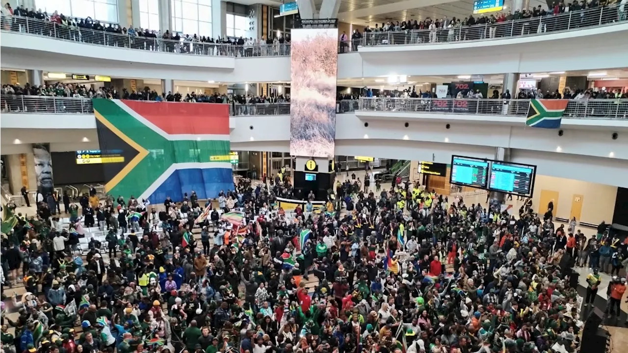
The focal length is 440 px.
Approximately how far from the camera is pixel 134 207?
54.3ft

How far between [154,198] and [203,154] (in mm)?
3094

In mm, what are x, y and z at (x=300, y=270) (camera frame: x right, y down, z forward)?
(-392, 2625, 12344)

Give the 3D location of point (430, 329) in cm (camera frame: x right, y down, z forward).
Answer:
(228, 299, 864)

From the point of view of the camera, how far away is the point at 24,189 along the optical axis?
1931 cm

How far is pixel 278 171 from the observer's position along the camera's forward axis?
1230 inches

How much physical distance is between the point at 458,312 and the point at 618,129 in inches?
402

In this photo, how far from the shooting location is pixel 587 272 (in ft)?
49.5

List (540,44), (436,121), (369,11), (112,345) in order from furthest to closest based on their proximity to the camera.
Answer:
1. (369,11)
2. (436,121)
3. (540,44)
4. (112,345)

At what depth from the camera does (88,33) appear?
18750 mm

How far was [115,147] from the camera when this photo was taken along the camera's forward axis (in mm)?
19141

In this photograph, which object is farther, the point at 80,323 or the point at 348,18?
the point at 348,18

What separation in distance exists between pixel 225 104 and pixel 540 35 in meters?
13.9

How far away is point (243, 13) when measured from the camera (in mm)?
28469

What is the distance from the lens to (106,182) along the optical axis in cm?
1859

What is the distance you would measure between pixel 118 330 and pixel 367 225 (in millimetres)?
9036

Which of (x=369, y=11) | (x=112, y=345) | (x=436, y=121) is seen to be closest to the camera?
(x=112, y=345)

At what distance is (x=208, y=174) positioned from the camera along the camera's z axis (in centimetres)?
2114

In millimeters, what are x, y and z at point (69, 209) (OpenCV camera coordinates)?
(-9399, 1285, 16969)

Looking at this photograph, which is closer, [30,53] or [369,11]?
[30,53]

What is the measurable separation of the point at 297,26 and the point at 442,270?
1430 centimetres

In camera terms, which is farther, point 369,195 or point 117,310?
point 369,195

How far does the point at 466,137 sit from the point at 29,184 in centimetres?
2165
